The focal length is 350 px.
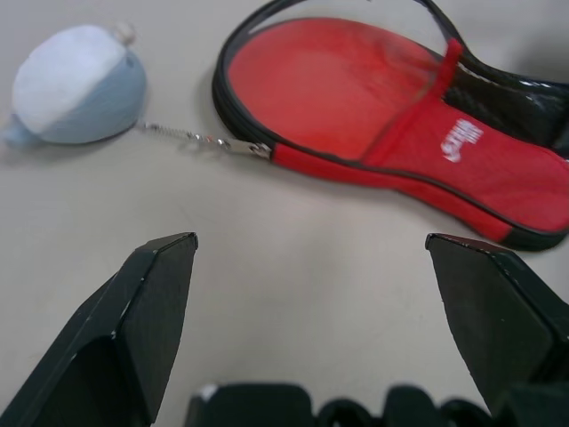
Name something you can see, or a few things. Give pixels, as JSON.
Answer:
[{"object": "table tennis paddle", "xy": [329, 81]}]

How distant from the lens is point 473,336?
0.259ft

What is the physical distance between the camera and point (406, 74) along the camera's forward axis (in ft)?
0.897

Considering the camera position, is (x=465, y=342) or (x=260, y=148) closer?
(x=465, y=342)

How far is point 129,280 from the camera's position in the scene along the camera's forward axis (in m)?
0.068

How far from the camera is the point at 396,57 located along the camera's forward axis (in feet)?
0.925

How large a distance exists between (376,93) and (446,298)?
0.204 m

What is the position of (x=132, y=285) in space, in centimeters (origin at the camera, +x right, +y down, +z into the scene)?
(-2.9, 1.4, 6.6)

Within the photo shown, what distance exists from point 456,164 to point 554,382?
18.8 centimetres

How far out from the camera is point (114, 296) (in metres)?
0.064

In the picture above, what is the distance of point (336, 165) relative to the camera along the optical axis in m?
0.213

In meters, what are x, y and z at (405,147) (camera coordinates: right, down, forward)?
(0.078, -0.043, 0.231)

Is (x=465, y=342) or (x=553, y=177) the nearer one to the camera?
(x=465, y=342)

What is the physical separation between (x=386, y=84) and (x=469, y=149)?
0.259ft

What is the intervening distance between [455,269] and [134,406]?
78 millimetres

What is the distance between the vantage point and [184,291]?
94 mm

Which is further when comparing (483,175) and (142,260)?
(483,175)

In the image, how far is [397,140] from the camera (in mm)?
234
